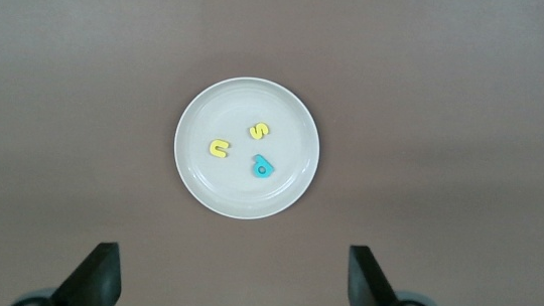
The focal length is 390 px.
the plate camera depth:
0.55 metres
the plate measured width:
0.20 metres
